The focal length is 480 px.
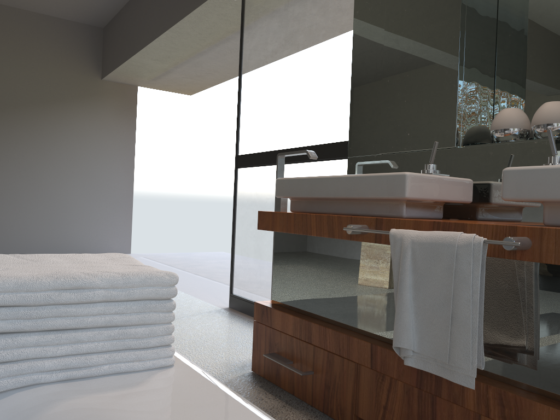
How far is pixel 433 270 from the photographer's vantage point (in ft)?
4.09

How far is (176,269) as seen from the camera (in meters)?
5.31

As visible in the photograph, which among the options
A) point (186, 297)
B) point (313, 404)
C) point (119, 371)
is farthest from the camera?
point (186, 297)

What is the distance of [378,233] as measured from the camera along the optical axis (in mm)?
1431

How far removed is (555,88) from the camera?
177 cm

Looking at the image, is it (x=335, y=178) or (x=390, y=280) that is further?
(x=335, y=178)

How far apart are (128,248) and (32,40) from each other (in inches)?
113

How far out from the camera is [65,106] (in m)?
6.19

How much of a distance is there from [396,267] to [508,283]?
11.1 inches

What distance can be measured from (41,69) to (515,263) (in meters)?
6.25

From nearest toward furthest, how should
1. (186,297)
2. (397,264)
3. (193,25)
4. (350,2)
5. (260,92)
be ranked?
(397,264) → (186,297) → (193,25) → (260,92) → (350,2)

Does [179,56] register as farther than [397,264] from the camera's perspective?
Yes

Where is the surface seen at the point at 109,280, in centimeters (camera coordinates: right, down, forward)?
(-22, 10, 61)

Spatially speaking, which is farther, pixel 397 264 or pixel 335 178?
pixel 335 178

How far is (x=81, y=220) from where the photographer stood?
6321 millimetres

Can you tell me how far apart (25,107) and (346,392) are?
18.8 feet

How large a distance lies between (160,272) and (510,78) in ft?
5.75

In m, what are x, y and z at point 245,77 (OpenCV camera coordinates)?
(-0.44, -1.60, 6.08)

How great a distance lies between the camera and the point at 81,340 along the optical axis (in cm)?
60

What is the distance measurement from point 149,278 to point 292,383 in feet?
4.59

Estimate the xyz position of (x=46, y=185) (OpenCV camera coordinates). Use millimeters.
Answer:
(-2924, -251, 6079)

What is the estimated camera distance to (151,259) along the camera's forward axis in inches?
241

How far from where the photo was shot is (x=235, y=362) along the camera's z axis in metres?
2.25
